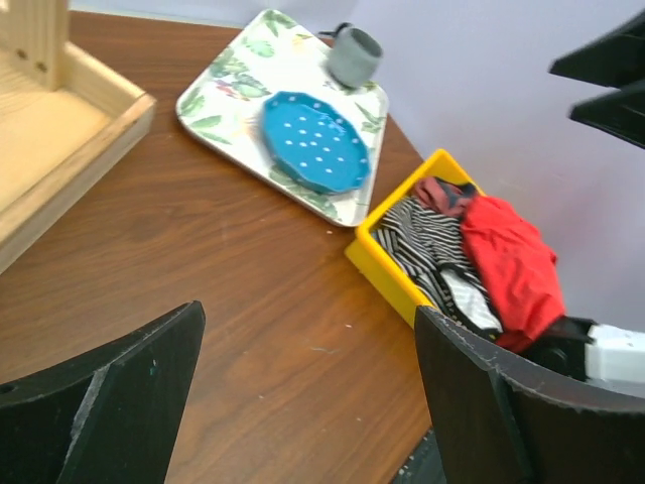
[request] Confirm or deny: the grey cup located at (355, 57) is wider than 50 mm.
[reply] Yes
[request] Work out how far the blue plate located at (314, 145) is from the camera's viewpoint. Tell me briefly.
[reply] About 623 mm.
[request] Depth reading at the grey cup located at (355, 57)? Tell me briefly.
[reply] Depth: 740 mm.
